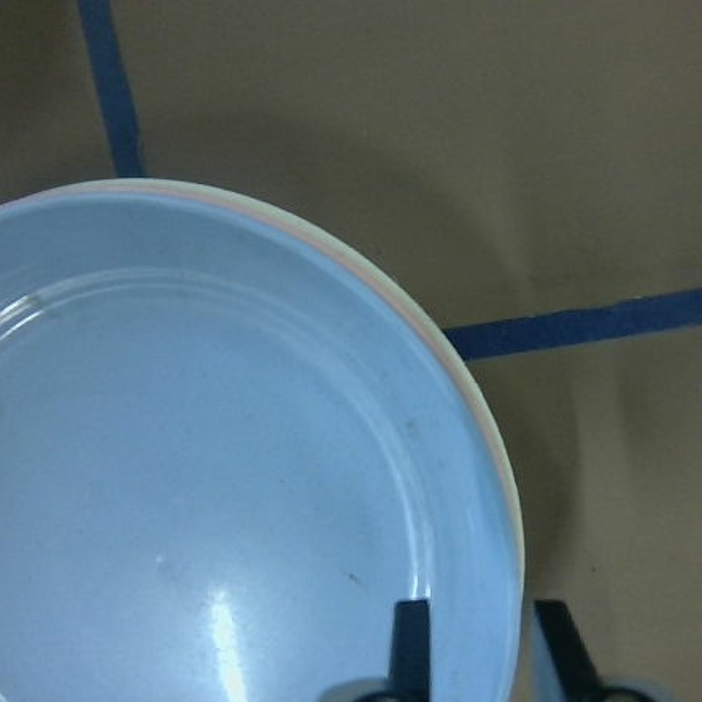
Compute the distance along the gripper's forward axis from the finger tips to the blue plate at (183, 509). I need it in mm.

55

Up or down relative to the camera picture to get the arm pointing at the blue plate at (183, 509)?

up

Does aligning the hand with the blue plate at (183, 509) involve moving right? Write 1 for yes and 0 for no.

0

